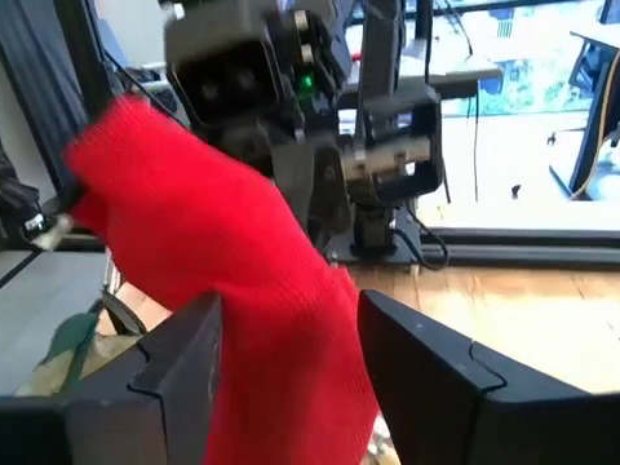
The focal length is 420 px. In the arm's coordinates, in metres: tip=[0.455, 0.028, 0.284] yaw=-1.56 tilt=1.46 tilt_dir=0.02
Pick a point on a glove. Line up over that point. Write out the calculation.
Glove: at (222, 246)
Spot straight below the gripper: (299, 316)
Gap right in the image ~ -0.017 m
Gap up in the image ~ 0.007 m
Image right, in the arm's axes = (cos(yaw), sin(yaw)) = (cos(-1.56), sin(-1.56)) = (0.011, -1.000)
Image up, in the arm's axes = (-sin(yaw), cos(yaw)) = (1.000, 0.011)
Move = gap right * image right + gap up * image up = -0.017 * (0.011, -1.000) + 0.007 * (1.000, 0.011) = (0.007, 0.017) m
Goal = tip + move = (0.455, 0.028) + (0.007, 0.017) = (0.462, 0.045) m
Length of the move = sqrt(0.007**2 + 0.017**2) = 0.018 m
Lined up to begin with (within 0.02 m)? 0.018 < 0.02, so yes
